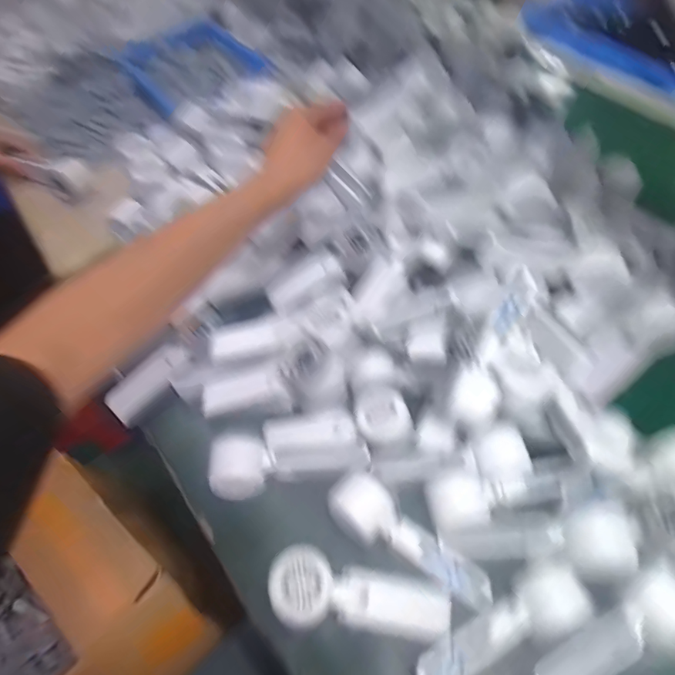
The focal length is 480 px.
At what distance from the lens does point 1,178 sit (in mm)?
726

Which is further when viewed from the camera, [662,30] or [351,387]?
[662,30]

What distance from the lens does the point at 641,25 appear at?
3.672 feet

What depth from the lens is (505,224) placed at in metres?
0.580

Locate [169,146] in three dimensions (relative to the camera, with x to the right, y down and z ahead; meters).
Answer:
(-0.263, -0.300, 0.761)

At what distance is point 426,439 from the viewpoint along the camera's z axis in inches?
20.79

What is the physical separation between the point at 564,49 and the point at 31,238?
4.111ft

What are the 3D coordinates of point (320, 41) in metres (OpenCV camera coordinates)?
(-0.034, -0.600, 0.981)

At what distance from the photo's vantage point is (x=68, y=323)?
1.272 feet

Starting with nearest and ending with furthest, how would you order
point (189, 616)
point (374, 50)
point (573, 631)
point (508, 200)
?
1. point (573, 631)
2. point (508, 200)
3. point (189, 616)
4. point (374, 50)

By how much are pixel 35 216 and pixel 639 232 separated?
90.8 cm

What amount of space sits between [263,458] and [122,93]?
79.0cm

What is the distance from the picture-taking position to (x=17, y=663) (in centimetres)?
74.4

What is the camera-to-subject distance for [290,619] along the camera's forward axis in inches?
16.49

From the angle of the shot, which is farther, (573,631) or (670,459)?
(670,459)

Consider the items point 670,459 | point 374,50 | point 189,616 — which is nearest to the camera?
point 670,459

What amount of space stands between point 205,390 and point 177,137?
44.4 centimetres

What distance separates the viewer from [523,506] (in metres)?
0.472

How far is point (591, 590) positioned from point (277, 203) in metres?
0.458

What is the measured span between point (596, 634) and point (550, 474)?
0.139 meters

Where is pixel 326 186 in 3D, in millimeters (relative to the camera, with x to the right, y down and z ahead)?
(-14, -188, 604)

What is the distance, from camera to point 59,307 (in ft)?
1.212

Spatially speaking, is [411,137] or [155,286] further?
[411,137]
